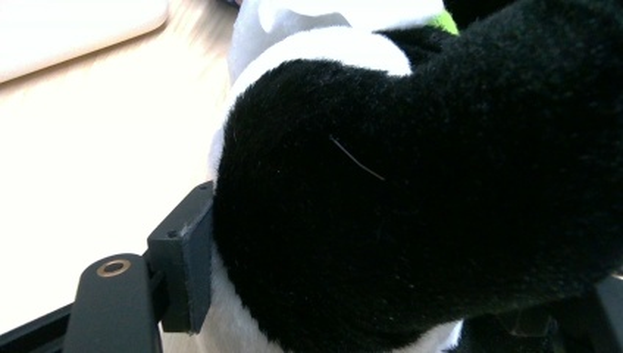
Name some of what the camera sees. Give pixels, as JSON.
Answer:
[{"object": "black furry limb", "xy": [441, 183]}]

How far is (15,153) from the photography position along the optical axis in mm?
219

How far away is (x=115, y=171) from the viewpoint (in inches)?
8.60

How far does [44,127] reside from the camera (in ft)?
0.768

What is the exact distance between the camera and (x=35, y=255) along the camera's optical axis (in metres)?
0.182

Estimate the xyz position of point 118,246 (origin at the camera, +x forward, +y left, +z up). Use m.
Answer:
(0.190, 0.116, -0.042)

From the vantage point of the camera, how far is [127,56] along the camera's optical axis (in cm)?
28.7

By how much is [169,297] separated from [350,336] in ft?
0.143

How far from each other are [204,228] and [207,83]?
0.735ft

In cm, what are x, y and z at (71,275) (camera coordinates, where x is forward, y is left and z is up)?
(17.8, 13.5, -5.6)

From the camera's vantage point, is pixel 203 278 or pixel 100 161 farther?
pixel 100 161

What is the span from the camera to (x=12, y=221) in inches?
7.56

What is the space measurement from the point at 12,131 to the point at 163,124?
10.4 centimetres

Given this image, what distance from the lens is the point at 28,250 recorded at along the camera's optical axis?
0.183 metres

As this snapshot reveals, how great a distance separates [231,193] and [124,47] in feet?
0.935

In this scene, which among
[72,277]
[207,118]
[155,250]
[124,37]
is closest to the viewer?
[155,250]

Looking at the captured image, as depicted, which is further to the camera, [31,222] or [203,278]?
[31,222]

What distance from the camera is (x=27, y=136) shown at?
22.8cm
